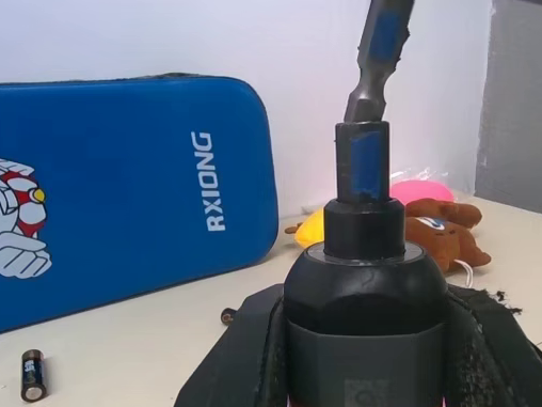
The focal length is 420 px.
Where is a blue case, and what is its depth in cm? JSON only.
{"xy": [170, 208], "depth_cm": 39.8}
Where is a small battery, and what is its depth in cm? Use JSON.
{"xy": [34, 390], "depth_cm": 27.4}
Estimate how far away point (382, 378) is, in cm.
8.0
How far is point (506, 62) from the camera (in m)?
0.717
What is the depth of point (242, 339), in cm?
7.5
